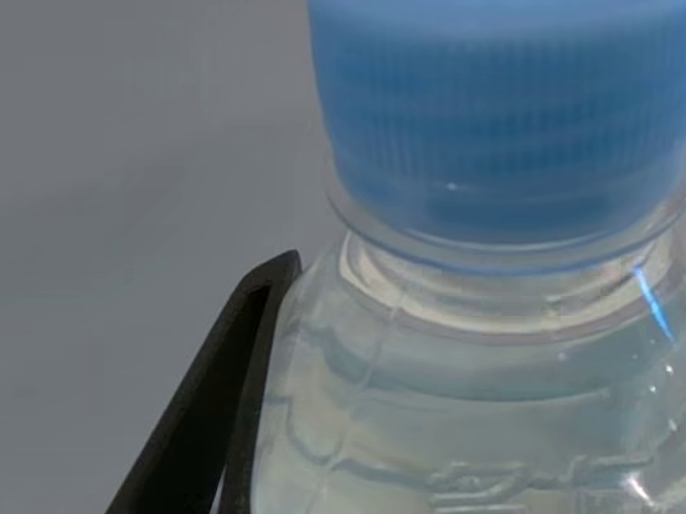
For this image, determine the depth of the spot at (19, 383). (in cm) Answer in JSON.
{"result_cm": 19.1}

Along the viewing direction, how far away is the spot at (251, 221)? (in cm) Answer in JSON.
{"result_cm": 18.9}

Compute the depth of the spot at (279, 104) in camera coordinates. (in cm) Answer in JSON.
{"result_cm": 17.5}

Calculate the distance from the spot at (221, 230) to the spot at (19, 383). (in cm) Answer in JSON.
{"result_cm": 5.8}

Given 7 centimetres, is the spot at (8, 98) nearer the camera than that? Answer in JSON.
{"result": false}

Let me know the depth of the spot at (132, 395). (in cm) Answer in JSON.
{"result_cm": 20.6}

